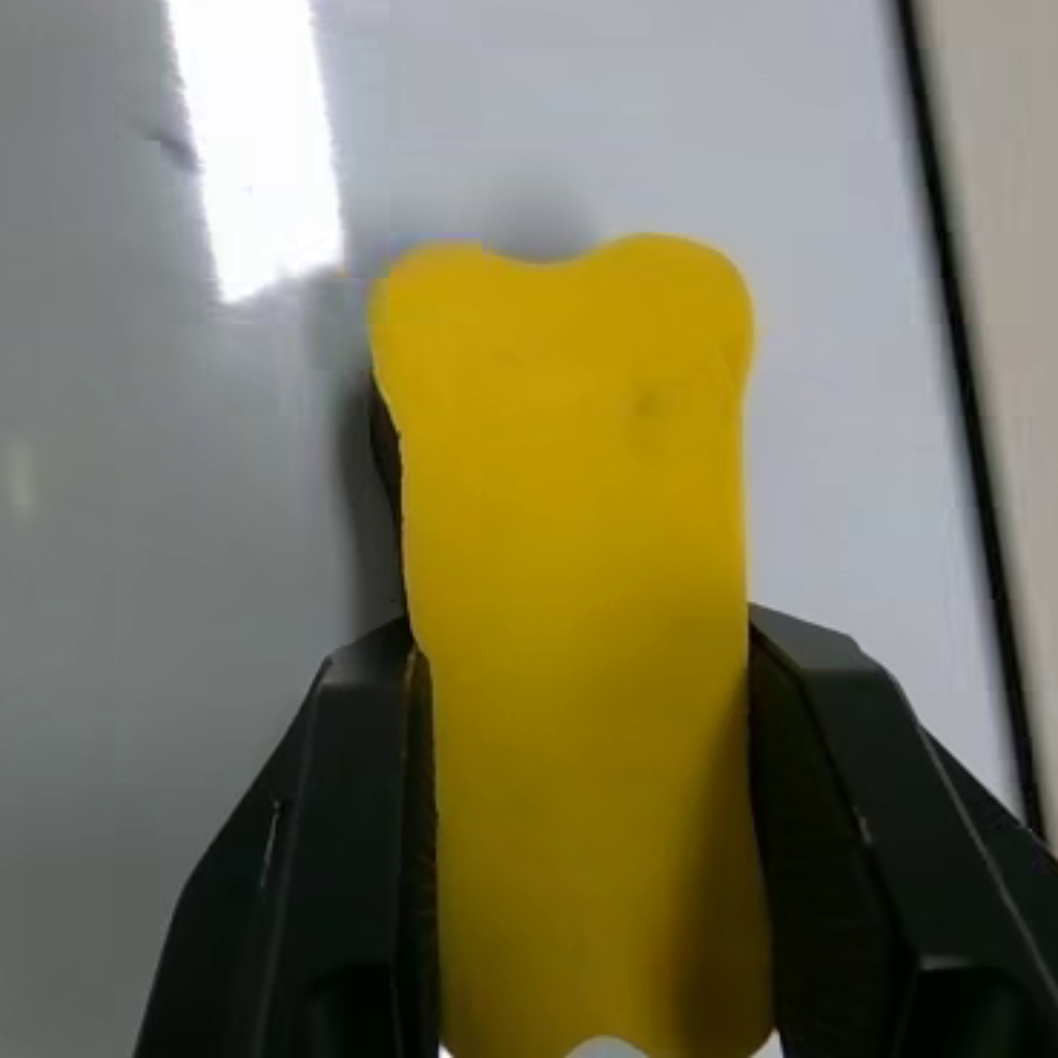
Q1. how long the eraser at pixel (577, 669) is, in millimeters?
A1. ~61 millimeters.

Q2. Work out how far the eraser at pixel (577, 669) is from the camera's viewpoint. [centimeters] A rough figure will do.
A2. ~9 centimeters.

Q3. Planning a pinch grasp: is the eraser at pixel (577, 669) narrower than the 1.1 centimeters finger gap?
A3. No.

